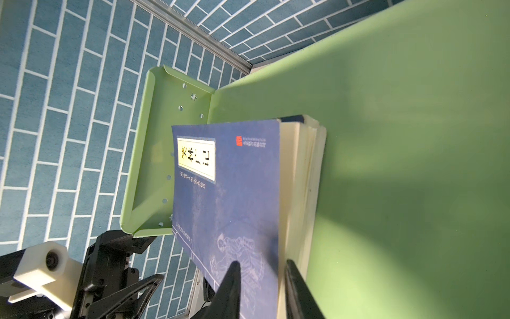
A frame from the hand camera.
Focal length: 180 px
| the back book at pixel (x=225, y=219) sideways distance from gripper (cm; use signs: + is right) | -2.3 |
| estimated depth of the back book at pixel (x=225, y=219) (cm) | 13.5 |
